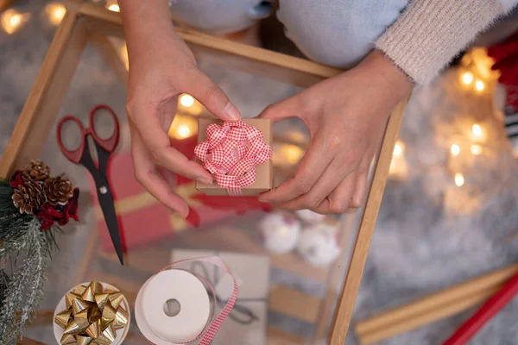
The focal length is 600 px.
### Planning a pinch grasp: is the small kraft gift box at pixel x=236, y=156 narrower than the 16 centimeters finger gap?
Yes.

### Measure the width of the white ball ornament at pixel x=280, y=232 from the image.
Around 4.9 centimeters.

### is the kraft paper wrapped gift at pixel x=260, y=168 thinner than 18 centimeters across
Yes.

### Given the small kraft gift box at pixel x=236, y=156 and the white ball ornament at pixel x=280, y=232, return the one farther from the camera.
The white ball ornament.

### What is the maximum extent of the scissors?
Around 18.4 centimeters.

### Can you tell me whether the scissors or the kraft paper wrapped gift at pixel x=260, y=168 is closer to the camera?
The kraft paper wrapped gift.

